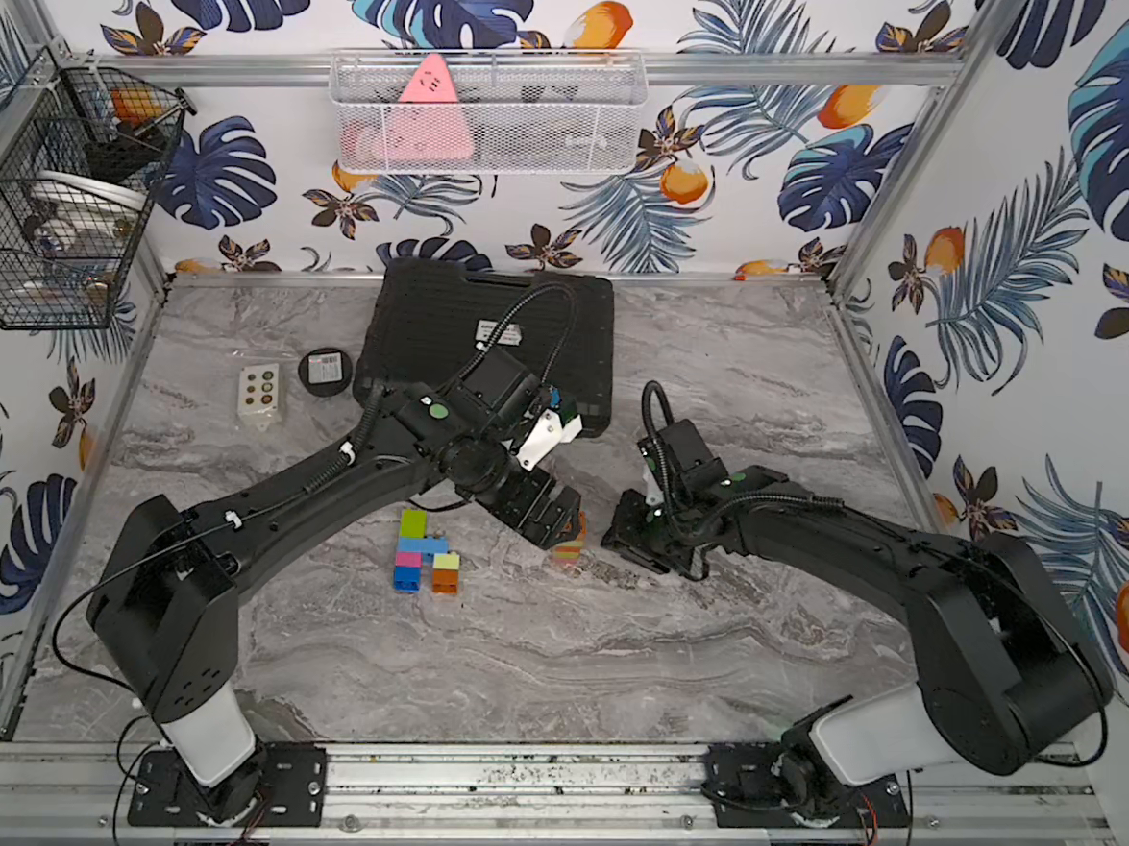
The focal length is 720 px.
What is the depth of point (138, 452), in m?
1.030
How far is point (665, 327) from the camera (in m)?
1.188
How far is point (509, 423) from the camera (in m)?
0.665
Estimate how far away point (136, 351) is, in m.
1.205
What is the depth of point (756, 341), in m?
1.166
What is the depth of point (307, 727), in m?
0.804
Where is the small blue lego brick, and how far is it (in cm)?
(406, 579), 89.3 cm
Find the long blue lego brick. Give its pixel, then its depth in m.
(420, 542), 0.919 m
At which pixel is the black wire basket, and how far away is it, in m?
(41, 229), 0.852 m
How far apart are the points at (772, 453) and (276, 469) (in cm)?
70.8
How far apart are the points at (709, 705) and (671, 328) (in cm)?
57.9
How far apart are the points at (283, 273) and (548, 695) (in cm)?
83.2
